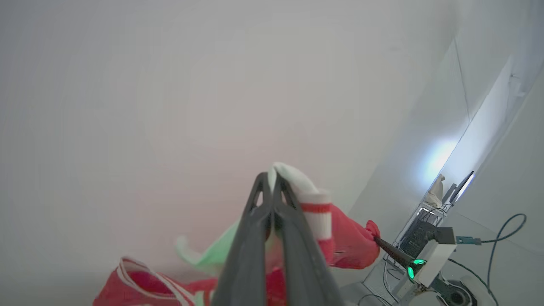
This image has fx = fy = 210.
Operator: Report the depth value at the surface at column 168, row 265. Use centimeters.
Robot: approximately 31.7 centimeters
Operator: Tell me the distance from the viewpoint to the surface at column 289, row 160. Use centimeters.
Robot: approximately 38.8 centimeters
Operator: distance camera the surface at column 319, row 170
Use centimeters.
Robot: approximately 44.4 centimeters
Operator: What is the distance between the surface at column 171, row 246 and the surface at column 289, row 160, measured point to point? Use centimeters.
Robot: approximately 23.3 centimeters
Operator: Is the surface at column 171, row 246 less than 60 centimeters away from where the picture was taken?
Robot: yes
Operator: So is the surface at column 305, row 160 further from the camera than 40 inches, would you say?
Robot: no
